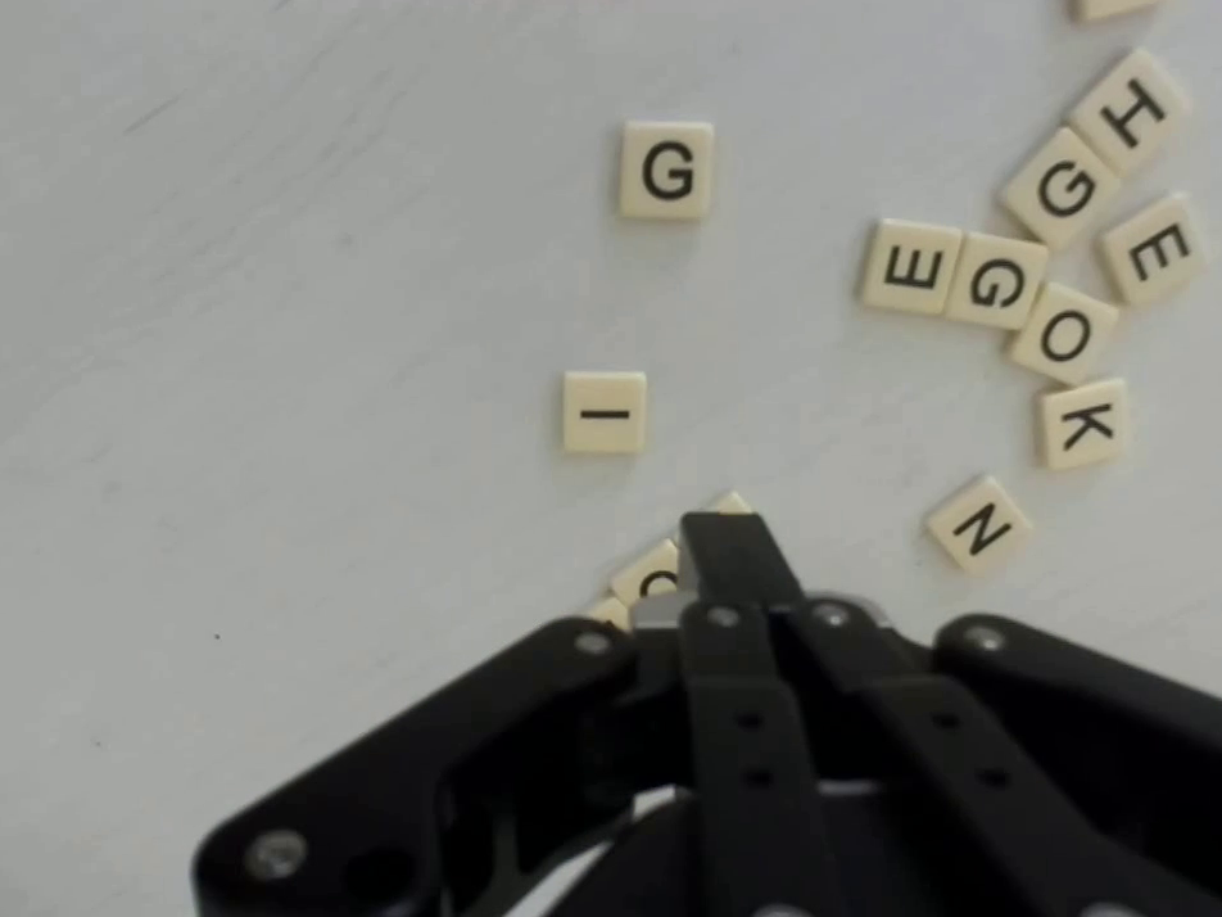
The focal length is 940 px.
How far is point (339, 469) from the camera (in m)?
0.217
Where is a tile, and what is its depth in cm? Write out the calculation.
Position in the image: (664, 148)
Opposite edges: (666, 122), (666, 218)
Size in the image = 218 − 122 = 96 px
True size ≈ 1.9 cm
Distance from the camera = focal length × true size ÷ size in the image = 940 × 1.9 ÷ 96 = 18.6 cm
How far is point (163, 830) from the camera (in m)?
0.250
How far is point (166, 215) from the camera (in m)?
0.197
